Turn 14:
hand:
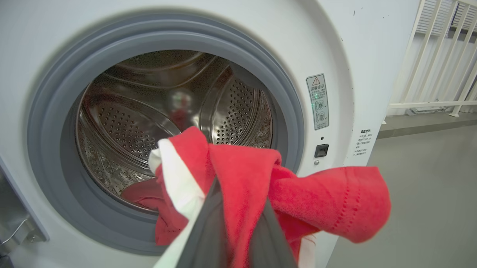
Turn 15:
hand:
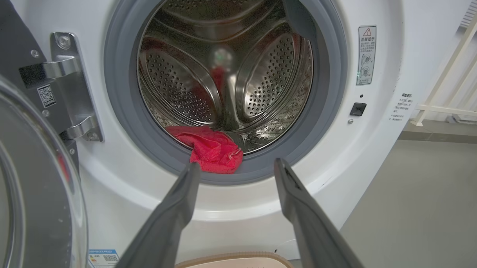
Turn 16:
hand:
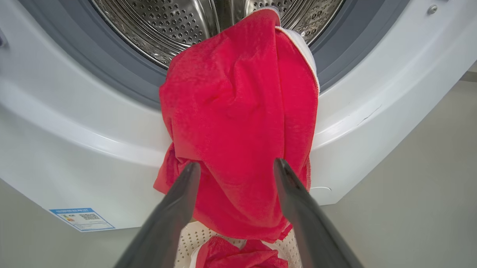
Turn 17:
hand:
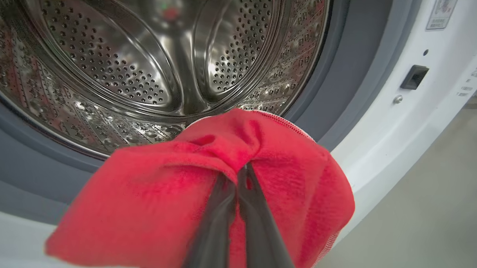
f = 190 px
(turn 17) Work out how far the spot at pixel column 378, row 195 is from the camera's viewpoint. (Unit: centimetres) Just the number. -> 26.7
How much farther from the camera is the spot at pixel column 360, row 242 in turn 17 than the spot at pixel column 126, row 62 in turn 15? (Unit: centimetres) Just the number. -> 28.2
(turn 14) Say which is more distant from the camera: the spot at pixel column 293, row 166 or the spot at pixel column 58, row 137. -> spot at pixel column 293, row 166
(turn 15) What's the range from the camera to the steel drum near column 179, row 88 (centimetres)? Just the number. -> 59.5
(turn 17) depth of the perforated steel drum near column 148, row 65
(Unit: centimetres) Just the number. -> 40.5
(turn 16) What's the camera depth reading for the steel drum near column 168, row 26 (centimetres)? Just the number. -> 45.1
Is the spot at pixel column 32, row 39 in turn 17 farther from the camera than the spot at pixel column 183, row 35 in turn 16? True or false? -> false
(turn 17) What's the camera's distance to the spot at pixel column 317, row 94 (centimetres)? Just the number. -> 18.9
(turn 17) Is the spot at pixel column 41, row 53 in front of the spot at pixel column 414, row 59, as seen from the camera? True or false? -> false
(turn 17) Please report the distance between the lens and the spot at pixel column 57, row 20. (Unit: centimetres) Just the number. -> 32.2
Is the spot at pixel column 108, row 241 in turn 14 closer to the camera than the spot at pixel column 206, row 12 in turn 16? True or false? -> true
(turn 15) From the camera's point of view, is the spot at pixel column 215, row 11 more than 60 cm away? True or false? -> false
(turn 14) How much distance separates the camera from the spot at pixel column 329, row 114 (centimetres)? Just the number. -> 27.4
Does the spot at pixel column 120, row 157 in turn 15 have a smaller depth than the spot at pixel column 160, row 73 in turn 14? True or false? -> true
